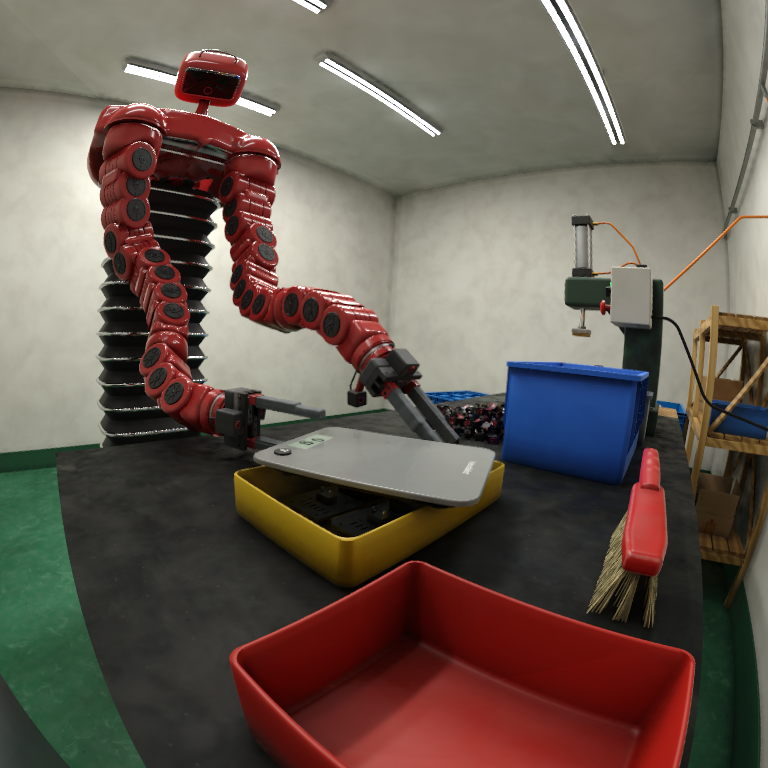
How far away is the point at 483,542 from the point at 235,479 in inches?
9.58

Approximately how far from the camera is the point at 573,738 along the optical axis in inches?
4.43

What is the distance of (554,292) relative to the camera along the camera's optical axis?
313.7 cm

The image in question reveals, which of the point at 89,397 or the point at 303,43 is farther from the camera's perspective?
the point at 89,397

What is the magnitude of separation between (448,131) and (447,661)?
10.969ft

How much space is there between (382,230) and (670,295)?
120.53 inches

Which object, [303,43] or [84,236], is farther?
[84,236]

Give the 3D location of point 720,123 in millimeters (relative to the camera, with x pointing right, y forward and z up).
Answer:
(2346, 1498, 1816)

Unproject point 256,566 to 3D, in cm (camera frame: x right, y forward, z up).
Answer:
(-10.1, 27.0, -14.4)

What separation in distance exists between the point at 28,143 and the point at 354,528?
3174mm

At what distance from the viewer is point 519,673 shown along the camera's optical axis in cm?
15.5

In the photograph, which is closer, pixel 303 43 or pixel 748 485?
pixel 748 485

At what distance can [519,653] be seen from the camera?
0.511 feet

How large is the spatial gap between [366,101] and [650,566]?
302.3 cm

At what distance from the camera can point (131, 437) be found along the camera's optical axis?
864 millimetres

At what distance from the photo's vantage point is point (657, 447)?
68.5 centimetres

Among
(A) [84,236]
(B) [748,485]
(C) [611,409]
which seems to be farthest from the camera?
(A) [84,236]

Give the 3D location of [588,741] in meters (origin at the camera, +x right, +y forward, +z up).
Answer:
(0.098, 0.108, -0.171)

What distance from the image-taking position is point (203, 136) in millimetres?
729

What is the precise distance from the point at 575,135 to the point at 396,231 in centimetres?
238.7

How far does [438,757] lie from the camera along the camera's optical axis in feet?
0.370

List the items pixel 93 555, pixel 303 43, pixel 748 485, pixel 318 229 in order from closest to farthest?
1. pixel 93 555
2. pixel 748 485
3. pixel 303 43
4. pixel 318 229

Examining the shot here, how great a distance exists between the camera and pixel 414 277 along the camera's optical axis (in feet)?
13.644
